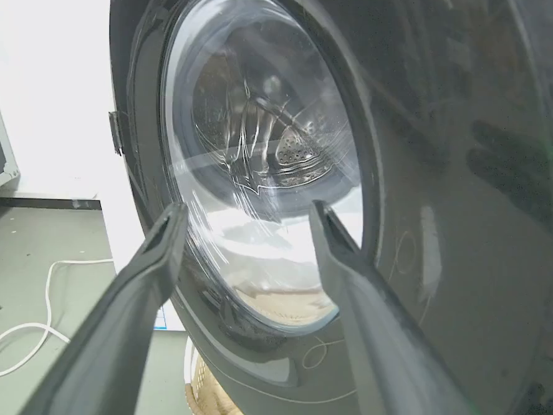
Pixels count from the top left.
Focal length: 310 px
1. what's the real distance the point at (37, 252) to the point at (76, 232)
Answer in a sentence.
The distance of the point at (37, 252) from the point at (76, 232) is about 13 cm.
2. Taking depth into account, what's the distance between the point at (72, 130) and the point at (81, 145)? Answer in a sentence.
A string stretched from the point at (72, 130) to the point at (81, 145) would measure 5 cm.
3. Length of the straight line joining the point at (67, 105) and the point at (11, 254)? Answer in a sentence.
The 3D distance between the point at (67, 105) and the point at (11, 254) comes to 50 cm.
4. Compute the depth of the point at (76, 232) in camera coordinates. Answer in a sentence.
The image puts the point at (76, 232) at a depth of 100 cm.
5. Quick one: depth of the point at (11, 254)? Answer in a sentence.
The point at (11, 254) appears at a camera distance of 88 cm.
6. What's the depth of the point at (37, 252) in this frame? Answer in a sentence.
From the look of it, the point at (37, 252) is 90 cm from the camera.
